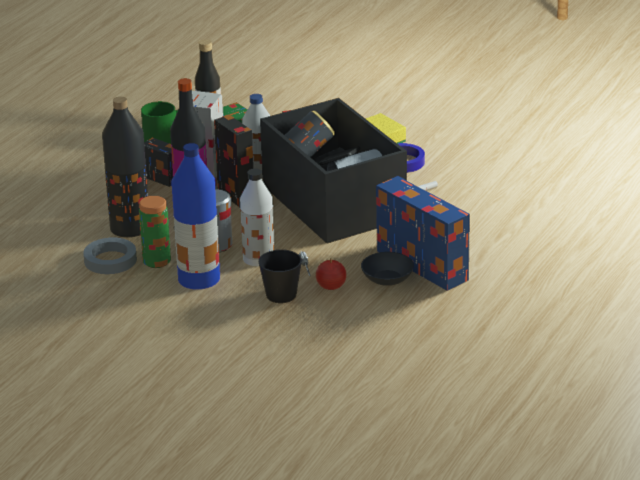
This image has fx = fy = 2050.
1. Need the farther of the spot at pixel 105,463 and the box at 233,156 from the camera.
The box at 233,156
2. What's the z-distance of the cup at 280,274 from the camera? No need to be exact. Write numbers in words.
Four hundred fifteen centimetres
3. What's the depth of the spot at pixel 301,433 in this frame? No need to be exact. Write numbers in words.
Three hundred eighty-one centimetres
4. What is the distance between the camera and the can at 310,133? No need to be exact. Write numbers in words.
Four hundred fifty-one centimetres
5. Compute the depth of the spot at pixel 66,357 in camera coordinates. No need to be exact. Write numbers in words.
Four hundred five centimetres
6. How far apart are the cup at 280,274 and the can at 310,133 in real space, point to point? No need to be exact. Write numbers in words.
Forty-seven centimetres
